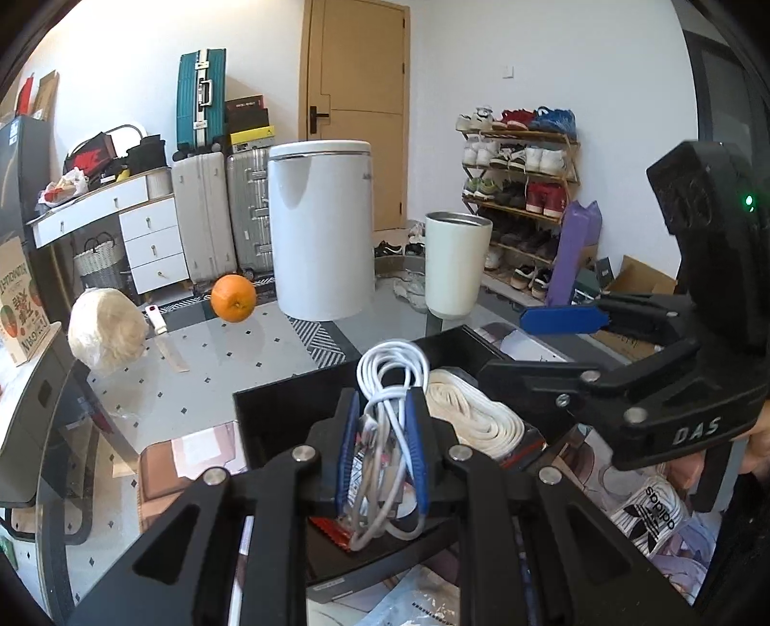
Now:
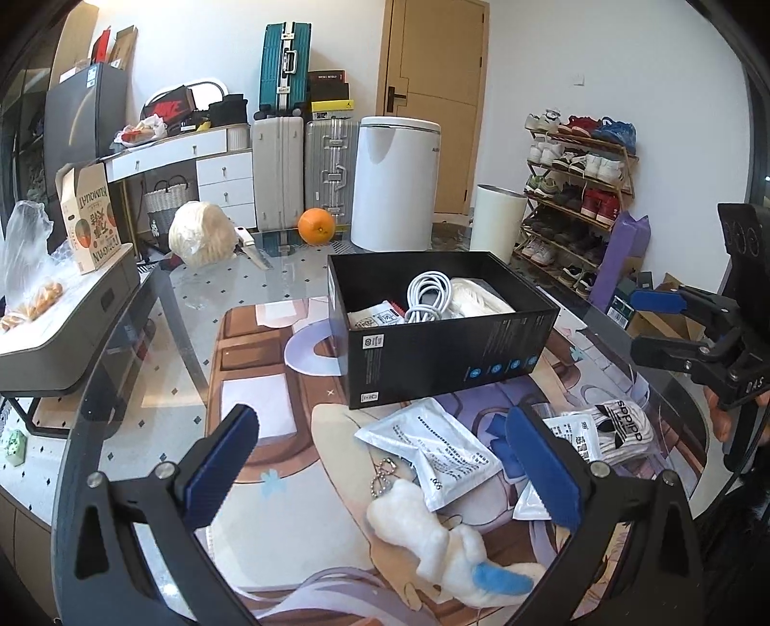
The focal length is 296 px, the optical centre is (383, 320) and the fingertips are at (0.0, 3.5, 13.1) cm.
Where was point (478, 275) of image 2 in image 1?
[452, 361]
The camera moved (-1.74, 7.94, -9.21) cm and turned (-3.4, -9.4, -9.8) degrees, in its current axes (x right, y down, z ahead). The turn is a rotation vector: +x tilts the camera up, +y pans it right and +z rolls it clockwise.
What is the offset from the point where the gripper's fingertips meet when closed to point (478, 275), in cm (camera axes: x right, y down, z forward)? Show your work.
In image 1: (452, 361)
Lens distortion: small
Without the rotation = (452, 361) rotated by (3.4, 9.4, 9.8) degrees = (498, 361)
Disparity in y = 361 - 275 = 86 px
Pixels from centre = 361 - 320 = 41 px
Depth = (focal length * move down - pixels from centre * move ahead) / disparity = (296 * 7.94 - 41 * (-9.21)) / 86 = (2350.24 - (-377.61)) / 86 = 2727.85 / 86 = 31.7 cm
Right of the camera ~ 10.6 cm
Down from the camera ~ -5.0 cm
From the fingertips = (right, down, depth) - fingertips = (10.6, -5.0, 31.7) - (0.0, 3.5, 13.1) = (10.6, -8.5, 18.6) cm
Would the fingertips close on that exact spot? no
